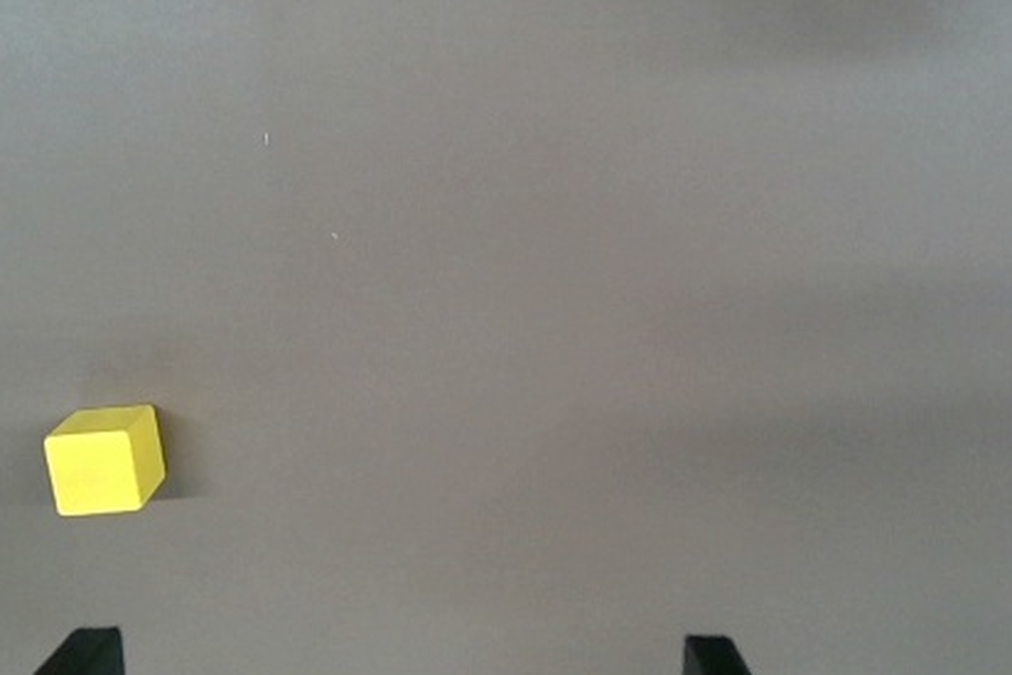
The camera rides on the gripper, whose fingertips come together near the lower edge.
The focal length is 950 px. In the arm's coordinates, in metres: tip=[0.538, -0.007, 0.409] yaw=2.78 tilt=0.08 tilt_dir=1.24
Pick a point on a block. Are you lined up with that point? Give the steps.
Block: pixel (104, 462)
Going straight down, the gripper lands at: (448, 276)
Gap right in the picture: about -0.196 m
Gap up in the picture: about -0.096 m
Picture right, in the arm's axes = (cos(yaw), sin(yaw)) = (cos(2.78), sin(2.78)) = (-0.935, 0.354)
Picture up, in the arm's axes = (-sin(yaw), cos(yaw)) = (-0.354, -0.935)
Move = gap right * picture right + gap up * picture up = -0.196 * (-0.935, 0.354) + (-0.096) * (-0.354, -0.935) = (0.217, 0.020) m
New position = tip + move = (0.538, -0.007) + (0.217, 0.020) = (0.755, 0.013) m
Distance to move = sqrt(0.217^2 + 0.020^2) = 0.218 m
Lined up (within 0.02 m)? 0.218 >= 0.02, so no
